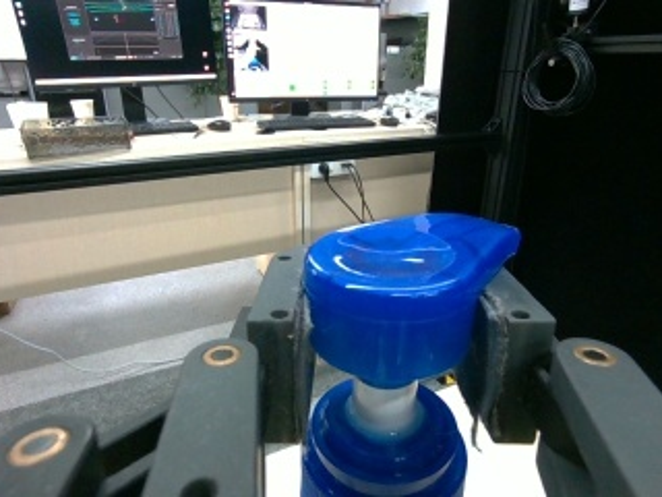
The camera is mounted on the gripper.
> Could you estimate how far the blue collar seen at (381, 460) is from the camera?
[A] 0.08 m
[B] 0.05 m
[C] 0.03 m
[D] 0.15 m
A
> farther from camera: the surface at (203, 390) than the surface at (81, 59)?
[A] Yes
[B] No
B
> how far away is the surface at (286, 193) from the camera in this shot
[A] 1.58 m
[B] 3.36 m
A
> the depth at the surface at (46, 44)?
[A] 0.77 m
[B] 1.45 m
B
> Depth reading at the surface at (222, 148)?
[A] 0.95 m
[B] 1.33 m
B
